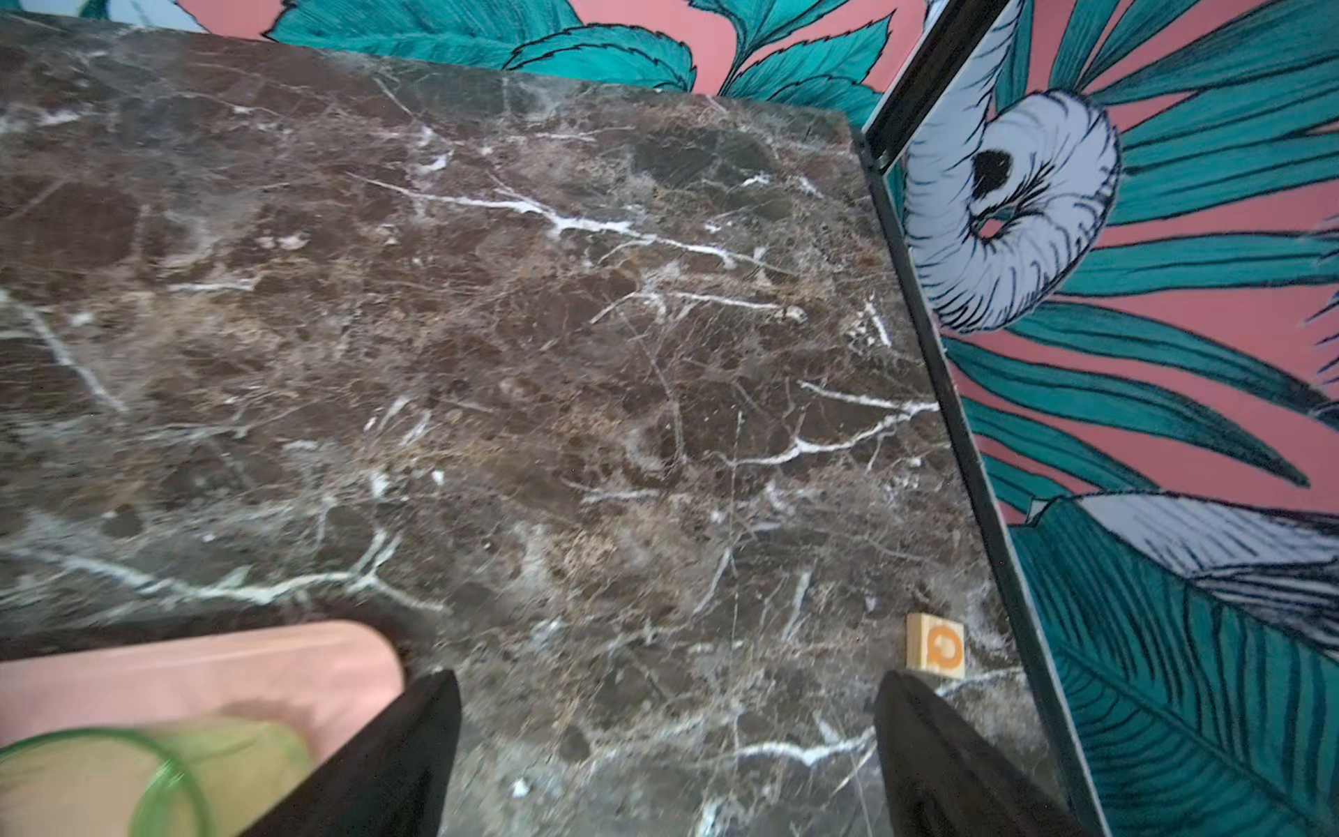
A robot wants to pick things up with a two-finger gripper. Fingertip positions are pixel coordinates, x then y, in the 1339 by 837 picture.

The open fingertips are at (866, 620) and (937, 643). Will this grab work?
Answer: No

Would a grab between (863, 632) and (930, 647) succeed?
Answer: No

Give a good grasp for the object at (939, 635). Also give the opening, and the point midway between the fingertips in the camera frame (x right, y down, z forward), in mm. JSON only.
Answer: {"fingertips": [[883, 637], [972, 665]], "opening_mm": 63, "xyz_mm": [166, 128, 295]}

